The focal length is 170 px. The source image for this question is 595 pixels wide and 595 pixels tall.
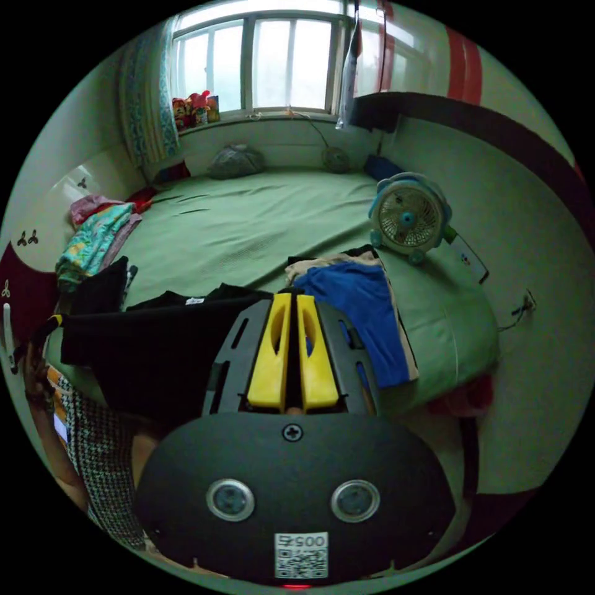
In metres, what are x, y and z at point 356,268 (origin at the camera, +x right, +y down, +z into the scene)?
(0.177, -0.104, 0.519)

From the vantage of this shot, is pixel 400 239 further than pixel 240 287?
Yes

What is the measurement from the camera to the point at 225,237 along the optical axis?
2.278 ft

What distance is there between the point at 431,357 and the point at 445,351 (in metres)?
0.074

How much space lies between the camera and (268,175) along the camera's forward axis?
1.217m

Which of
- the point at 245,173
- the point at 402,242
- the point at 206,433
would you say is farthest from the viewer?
the point at 245,173

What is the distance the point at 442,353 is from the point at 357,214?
30.64 inches

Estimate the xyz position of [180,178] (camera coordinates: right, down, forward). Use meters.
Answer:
(-1.224, -1.262, 1.259)

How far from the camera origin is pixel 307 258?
580 millimetres

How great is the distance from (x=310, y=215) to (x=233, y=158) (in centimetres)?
101.1

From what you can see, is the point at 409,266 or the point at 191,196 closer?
the point at 409,266

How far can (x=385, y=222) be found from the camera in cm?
63.1

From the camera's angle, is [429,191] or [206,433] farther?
[429,191]

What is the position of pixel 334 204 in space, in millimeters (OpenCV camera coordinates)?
(204, -565, 907)

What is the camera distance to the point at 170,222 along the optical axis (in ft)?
2.631

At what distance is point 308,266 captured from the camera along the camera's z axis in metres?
0.537

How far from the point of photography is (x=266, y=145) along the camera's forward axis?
1.204m

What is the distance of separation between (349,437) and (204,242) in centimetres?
82.7

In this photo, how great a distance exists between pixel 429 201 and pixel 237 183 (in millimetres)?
1268

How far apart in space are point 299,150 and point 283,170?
0.277 metres

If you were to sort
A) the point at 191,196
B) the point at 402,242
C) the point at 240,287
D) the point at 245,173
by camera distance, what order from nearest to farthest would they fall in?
the point at 240,287
the point at 402,242
the point at 191,196
the point at 245,173

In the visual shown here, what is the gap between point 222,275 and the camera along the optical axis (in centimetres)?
57.9

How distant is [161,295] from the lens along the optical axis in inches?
19.91
